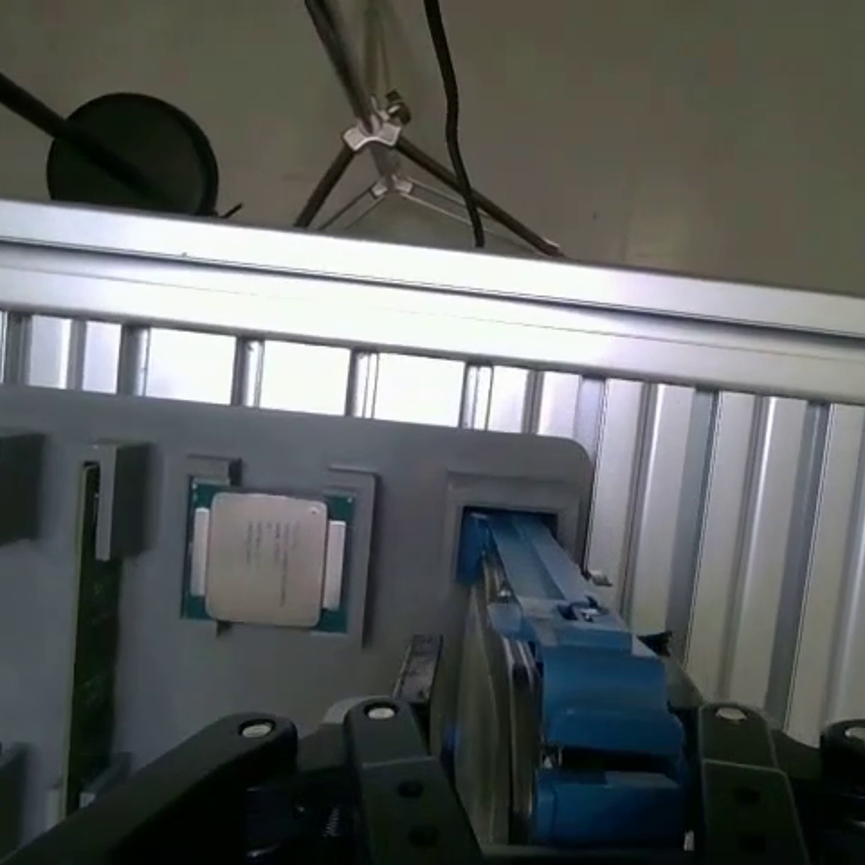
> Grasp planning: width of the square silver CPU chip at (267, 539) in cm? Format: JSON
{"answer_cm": 3.7}
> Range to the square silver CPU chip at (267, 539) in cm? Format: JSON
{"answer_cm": 22.6}
